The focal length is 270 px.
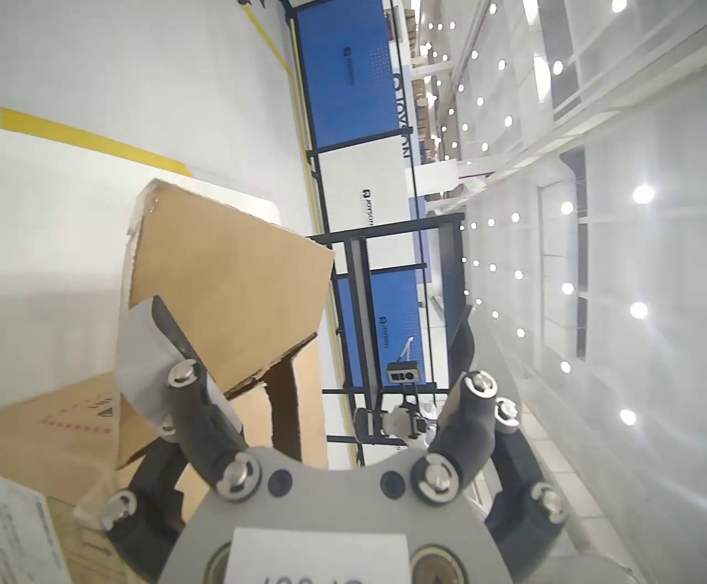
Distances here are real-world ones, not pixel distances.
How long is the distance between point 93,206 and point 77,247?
47mm

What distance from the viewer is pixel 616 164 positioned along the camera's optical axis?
130.32 inches

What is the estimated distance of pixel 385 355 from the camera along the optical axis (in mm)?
3182

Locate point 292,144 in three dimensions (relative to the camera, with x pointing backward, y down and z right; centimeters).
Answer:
(-258.2, -151.0, -44.7)

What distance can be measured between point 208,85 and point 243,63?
0.594 metres

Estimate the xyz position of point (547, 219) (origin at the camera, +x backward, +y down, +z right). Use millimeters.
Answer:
(-4362, -1325, 3590)

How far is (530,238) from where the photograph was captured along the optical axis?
471.1 centimetres

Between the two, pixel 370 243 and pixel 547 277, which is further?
pixel 547 277

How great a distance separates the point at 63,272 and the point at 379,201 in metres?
2.920

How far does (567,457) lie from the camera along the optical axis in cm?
405.6

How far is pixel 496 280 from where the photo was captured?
565.3 centimetres

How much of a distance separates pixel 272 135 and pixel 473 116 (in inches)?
190.35

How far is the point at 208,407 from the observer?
0.070 metres

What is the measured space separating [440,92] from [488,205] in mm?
2441

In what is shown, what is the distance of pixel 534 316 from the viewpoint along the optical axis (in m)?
4.816

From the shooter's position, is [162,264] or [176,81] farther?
[176,81]

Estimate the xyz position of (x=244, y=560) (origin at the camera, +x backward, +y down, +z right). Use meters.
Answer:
(-0.043, 0.046, -0.016)

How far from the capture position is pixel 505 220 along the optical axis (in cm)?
525.5

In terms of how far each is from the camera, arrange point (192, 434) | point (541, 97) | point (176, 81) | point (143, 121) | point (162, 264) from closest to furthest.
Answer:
point (192, 434) → point (162, 264) → point (143, 121) → point (176, 81) → point (541, 97)

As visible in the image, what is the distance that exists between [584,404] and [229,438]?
5858 millimetres

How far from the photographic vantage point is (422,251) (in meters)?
2.883

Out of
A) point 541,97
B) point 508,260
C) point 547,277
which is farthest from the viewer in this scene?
point 508,260

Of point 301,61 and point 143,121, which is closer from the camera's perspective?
point 143,121
